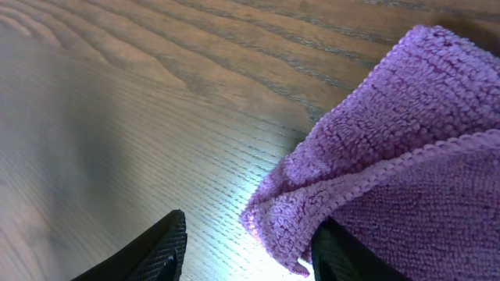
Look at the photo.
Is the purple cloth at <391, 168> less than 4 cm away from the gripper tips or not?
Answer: No.
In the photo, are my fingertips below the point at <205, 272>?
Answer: No.
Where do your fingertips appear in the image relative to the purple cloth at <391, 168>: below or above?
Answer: Below.
